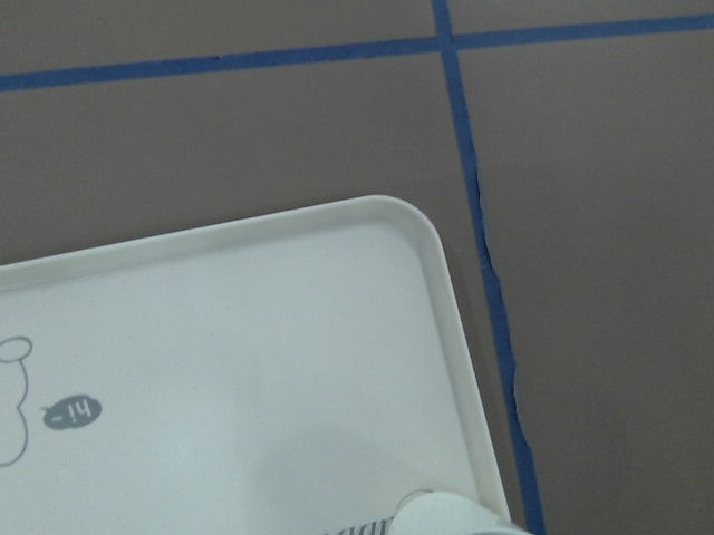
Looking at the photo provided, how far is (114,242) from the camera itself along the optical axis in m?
0.276

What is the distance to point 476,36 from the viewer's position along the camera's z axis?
31.0 centimetres

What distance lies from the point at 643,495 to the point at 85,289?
318 mm

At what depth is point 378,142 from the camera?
29.6cm

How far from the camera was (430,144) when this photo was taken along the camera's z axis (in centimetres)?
29.8

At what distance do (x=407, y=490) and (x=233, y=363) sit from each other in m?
0.112

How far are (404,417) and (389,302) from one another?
0.061 m

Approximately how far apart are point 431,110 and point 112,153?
18.0cm

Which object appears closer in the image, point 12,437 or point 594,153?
point 12,437

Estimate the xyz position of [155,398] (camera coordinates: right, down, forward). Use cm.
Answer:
(-10.3, 6.6, 26.6)

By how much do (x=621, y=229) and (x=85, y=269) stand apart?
29.7 centimetres

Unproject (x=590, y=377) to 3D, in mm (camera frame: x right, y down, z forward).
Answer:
(129, 59, 287)

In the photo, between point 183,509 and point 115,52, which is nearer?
point 183,509

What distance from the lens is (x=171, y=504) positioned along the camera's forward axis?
0.851 ft

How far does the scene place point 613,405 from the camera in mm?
285

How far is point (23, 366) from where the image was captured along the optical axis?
26.3 cm

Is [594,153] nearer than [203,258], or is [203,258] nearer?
[203,258]

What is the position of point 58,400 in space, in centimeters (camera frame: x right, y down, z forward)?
(-15.1, 6.6, 26.2)

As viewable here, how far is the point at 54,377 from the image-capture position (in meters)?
0.263

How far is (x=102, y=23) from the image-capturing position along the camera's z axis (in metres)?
0.292

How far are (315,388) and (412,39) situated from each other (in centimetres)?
20.8
